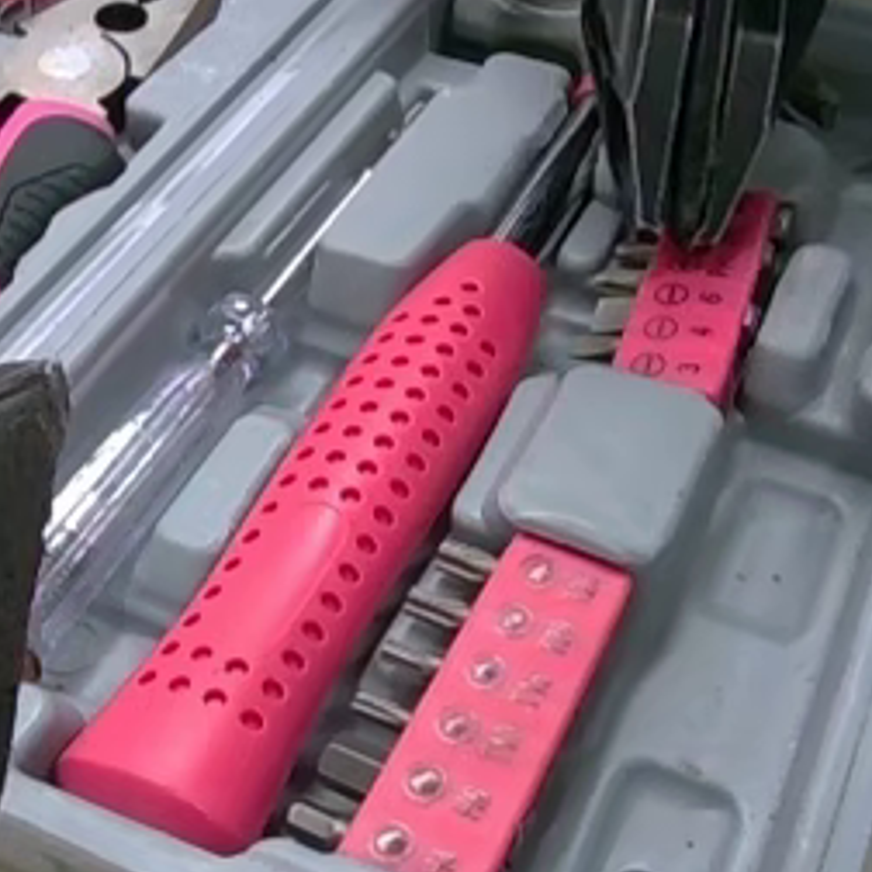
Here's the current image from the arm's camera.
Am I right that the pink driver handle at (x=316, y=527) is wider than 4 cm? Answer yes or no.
No.

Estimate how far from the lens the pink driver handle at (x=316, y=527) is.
Its depth is about 15.7 cm.

